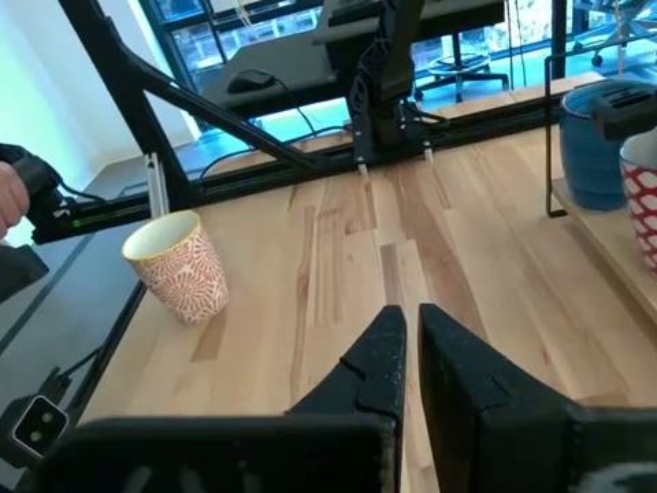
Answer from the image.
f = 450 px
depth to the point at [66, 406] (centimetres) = 45.8
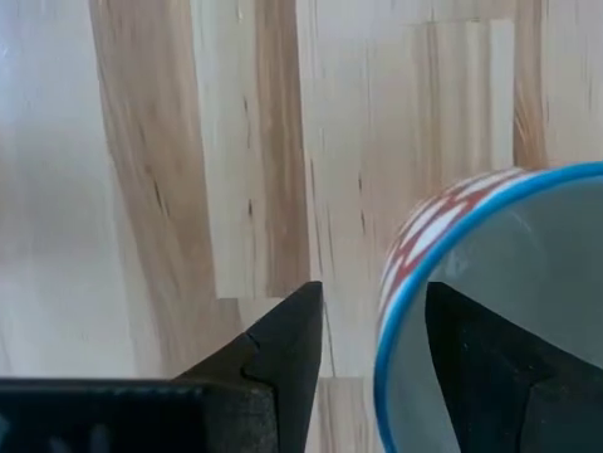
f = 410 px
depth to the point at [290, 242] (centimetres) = 18.2
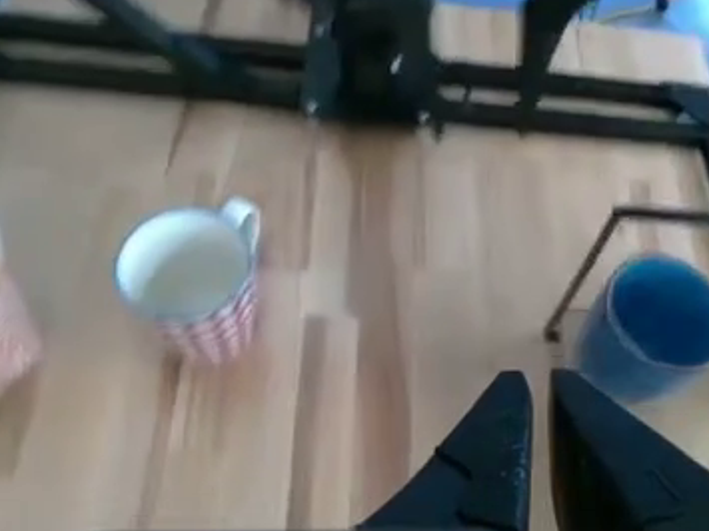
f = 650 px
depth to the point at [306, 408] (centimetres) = 50.8
